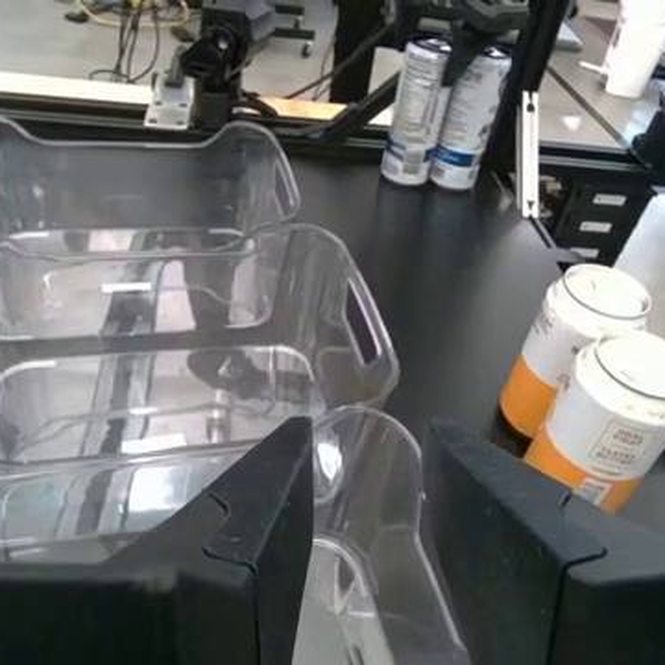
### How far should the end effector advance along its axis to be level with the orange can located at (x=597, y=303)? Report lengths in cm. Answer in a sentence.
Along the gripper's pointing direction, the orange can located at (x=597, y=303) lies ahead of the fingertips by 25.2 centimeters.

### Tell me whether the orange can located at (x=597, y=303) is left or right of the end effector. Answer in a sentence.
To center on the orange can located at (x=597, y=303), the arm must translate right.

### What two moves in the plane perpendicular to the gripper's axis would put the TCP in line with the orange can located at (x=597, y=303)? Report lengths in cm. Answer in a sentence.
Aligning the claw with the orange can located at (x=597, y=303) in gripper coordinates takes 15.5 centimeters right and 4.8 centimeters down.

